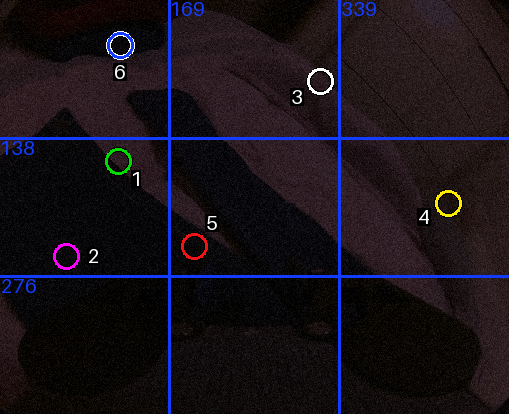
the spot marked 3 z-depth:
49.0 cm
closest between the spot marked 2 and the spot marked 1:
the spot marked 2
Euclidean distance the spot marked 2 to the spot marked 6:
31.8 cm
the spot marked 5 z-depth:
18.2 cm
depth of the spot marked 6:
25.3 cm
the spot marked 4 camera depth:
141.0 cm
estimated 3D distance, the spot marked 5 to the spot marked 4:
202.4 cm
